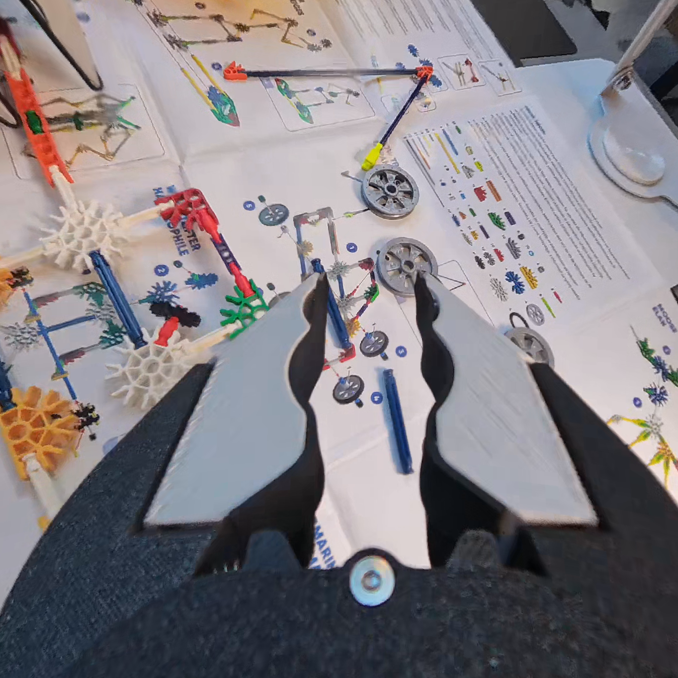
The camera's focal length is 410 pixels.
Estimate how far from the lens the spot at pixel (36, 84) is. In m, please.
0.235 metres.
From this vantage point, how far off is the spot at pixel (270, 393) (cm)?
8.8 centimetres.
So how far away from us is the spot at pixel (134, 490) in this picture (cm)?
7.1 centimetres.
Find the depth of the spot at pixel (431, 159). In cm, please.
28.3 centimetres.
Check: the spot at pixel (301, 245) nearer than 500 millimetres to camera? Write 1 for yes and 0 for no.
1
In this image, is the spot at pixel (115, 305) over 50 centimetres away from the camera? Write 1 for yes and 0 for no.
0
